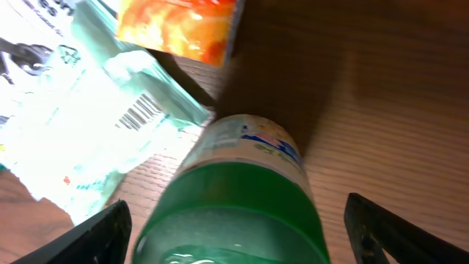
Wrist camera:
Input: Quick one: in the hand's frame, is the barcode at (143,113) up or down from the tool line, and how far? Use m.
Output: 0.028m up
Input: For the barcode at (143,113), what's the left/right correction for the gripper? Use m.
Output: 0.046m to the left
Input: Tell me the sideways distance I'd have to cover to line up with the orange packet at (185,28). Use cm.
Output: 2.0cm to the left
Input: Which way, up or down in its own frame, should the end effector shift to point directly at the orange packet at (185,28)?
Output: up
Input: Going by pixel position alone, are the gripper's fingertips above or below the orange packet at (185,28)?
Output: below
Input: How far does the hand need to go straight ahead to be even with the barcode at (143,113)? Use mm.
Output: ~43mm
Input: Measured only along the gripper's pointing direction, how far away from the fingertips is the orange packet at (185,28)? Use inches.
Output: ~1.5in
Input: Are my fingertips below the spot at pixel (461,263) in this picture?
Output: no
